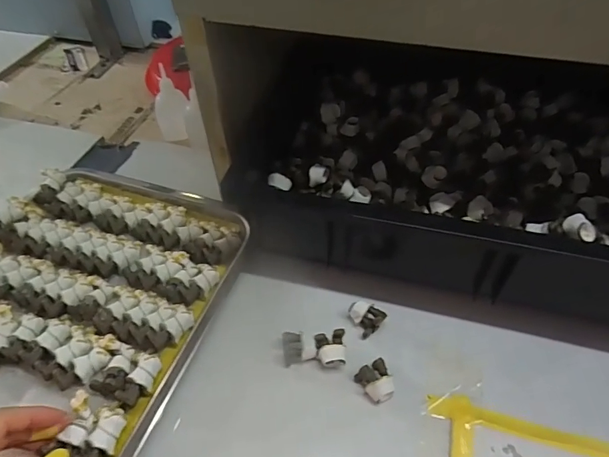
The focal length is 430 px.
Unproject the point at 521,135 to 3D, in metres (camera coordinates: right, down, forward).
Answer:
(0.249, -0.106, 0.495)

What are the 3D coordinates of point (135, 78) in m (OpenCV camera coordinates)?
(-0.267, -0.237, 0.682)

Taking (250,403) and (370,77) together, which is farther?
(370,77)

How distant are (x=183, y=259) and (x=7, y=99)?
0.444 metres

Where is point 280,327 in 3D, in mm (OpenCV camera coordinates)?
(-21, 84, 369)

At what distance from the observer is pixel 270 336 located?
36.4 centimetres

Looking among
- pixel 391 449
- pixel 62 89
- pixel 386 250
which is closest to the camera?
pixel 391 449

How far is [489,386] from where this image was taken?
0.336 m

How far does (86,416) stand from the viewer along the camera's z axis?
311 millimetres

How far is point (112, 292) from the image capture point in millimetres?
382

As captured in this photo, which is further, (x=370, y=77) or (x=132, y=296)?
(x=370, y=77)

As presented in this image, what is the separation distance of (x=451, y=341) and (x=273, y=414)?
156 mm

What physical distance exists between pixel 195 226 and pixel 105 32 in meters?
0.458

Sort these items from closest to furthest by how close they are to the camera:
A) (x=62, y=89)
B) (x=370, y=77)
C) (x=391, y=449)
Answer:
1. (x=391, y=449)
2. (x=370, y=77)
3. (x=62, y=89)

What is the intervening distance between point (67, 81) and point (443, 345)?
67.5cm

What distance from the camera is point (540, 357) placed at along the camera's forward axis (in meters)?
0.348

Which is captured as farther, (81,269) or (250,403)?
(81,269)

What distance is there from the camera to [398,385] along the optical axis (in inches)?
13.35

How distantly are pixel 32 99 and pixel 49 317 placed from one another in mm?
424

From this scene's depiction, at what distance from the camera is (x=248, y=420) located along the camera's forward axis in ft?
1.099

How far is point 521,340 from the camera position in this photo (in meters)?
0.358

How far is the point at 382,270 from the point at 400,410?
0.450ft

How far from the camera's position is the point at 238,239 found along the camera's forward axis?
419 mm
